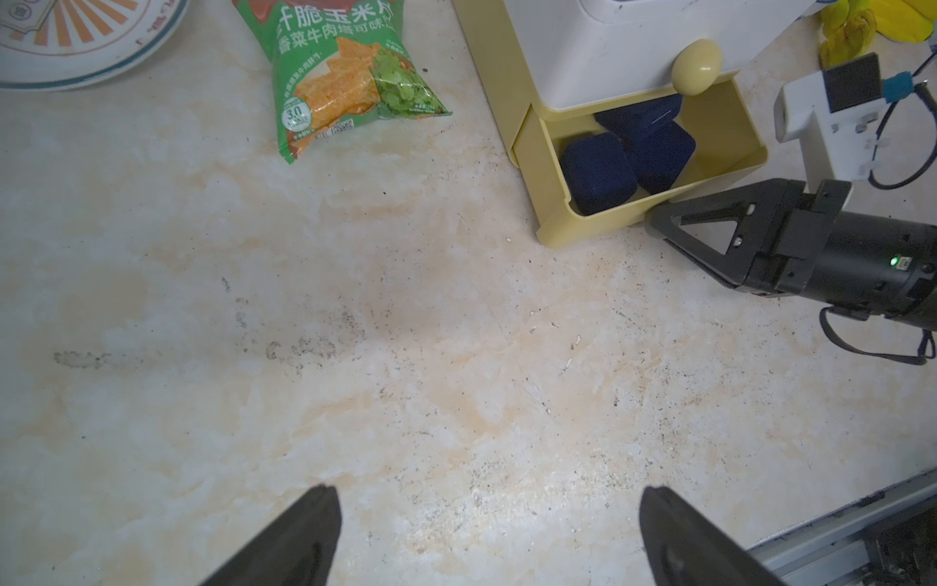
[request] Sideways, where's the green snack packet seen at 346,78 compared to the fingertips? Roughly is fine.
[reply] 9 centimeters to the left
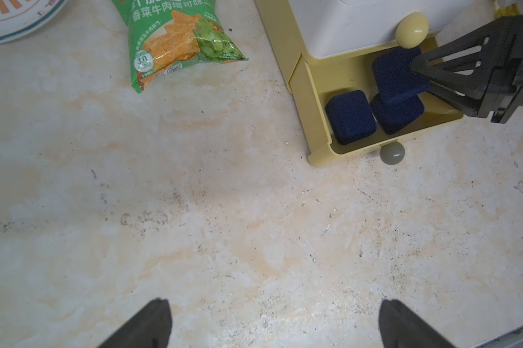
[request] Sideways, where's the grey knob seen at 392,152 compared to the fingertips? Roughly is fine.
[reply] 15 centimeters to the right
